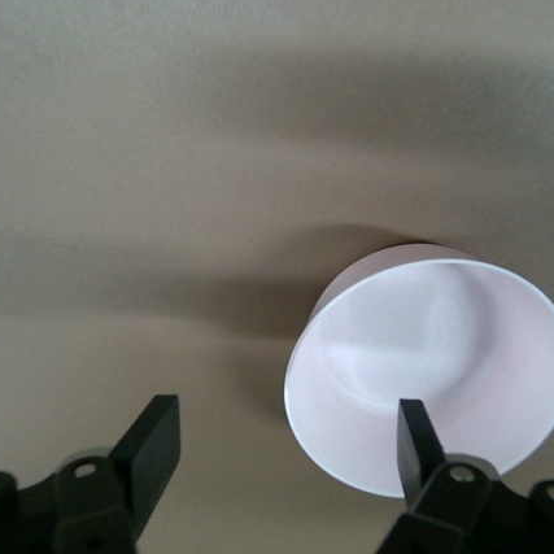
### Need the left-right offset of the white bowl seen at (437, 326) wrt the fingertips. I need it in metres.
Approximately 0.069 metres right.

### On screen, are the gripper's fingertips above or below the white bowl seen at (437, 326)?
The gripper's fingertips appear below the white bowl seen at (437, 326) in the picture.

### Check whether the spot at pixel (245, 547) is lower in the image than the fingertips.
Yes.

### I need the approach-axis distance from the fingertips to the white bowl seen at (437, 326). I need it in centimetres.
Roughly 8.8 centimetres ahead of the tips.

